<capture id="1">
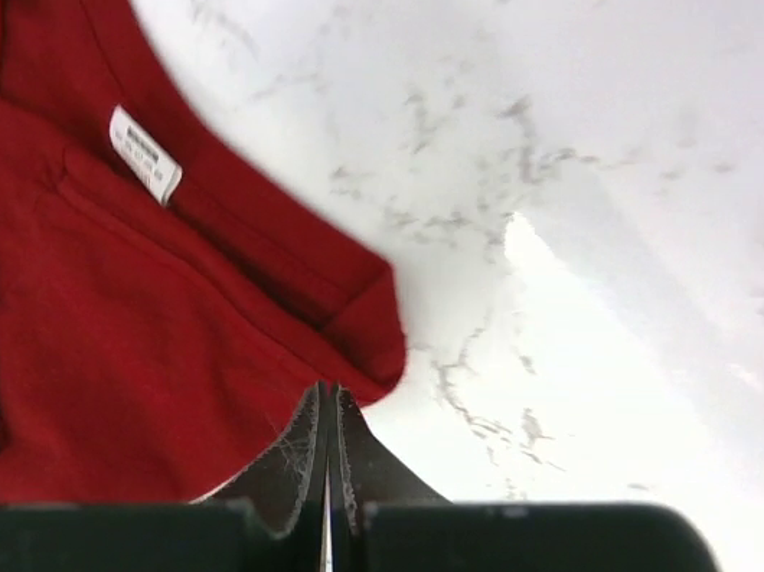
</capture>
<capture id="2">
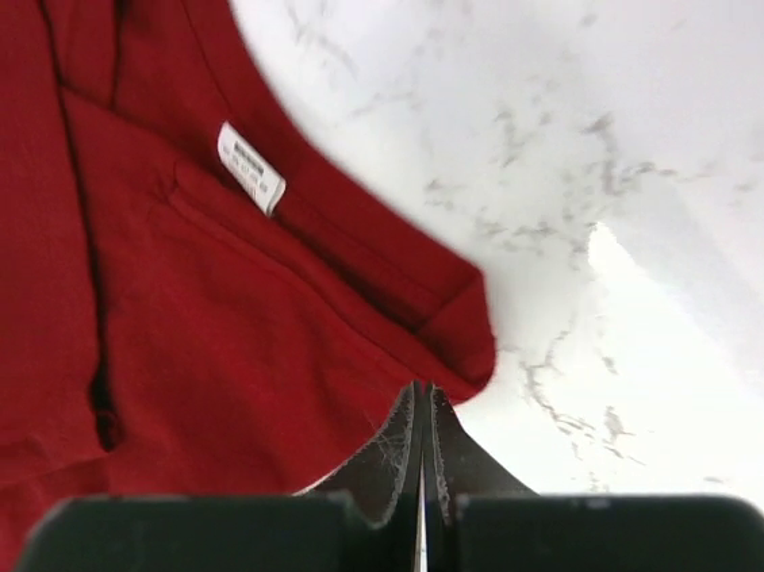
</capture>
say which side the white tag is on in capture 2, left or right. left
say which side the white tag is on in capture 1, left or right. left
